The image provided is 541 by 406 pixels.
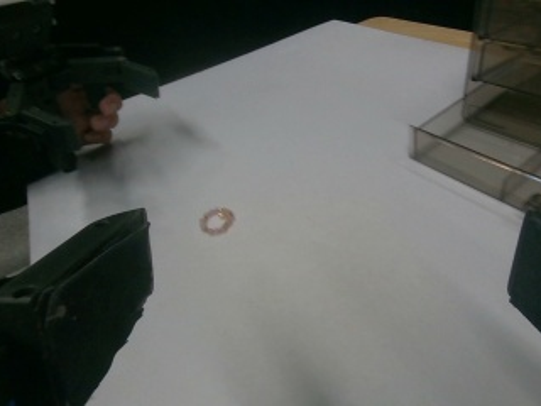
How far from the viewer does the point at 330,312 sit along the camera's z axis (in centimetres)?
20.4

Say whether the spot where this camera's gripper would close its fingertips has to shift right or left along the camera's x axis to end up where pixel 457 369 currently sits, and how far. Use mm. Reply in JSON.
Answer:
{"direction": "right", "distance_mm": 72}

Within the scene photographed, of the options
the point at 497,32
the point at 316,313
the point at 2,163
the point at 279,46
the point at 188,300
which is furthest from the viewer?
the point at 279,46

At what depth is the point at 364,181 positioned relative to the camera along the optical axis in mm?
283

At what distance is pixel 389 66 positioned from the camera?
1.414 feet

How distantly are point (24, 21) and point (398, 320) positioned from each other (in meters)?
0.350

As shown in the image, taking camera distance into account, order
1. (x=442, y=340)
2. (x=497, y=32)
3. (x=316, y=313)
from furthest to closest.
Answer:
(x=497, y=32), (x=316, y=313), (x=442, y=340)

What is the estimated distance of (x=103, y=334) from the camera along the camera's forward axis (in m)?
0.072

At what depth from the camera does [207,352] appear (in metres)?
0.203

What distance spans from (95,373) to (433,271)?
18.9 centimetres

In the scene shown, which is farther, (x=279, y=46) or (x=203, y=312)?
(x=279, y=46)

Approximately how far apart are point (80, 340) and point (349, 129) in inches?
12.32

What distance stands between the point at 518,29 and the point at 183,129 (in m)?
0.319

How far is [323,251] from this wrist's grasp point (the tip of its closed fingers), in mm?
131

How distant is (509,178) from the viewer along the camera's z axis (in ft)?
0.723

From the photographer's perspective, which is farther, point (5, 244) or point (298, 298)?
point (5, 244)

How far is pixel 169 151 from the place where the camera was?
1.251 ft

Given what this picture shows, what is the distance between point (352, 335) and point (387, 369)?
2.4 cm

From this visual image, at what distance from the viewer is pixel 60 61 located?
31.9cm

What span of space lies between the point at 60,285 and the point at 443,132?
11.76 inches

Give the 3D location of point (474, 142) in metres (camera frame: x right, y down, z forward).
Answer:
(0.164, -0.048, 0.286)

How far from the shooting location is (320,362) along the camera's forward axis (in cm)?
18.4

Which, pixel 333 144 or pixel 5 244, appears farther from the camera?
pixel 5 244

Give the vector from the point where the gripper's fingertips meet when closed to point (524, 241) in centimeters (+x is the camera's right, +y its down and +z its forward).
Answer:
(4.2, 0.2, -3.2)

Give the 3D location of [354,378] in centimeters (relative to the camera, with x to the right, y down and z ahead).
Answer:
(4.1, 8.5, 17.5)

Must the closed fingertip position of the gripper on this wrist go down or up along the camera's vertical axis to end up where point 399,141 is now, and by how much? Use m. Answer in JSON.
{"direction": "up", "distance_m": 0.060}

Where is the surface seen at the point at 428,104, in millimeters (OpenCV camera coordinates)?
(155, -97, 349)
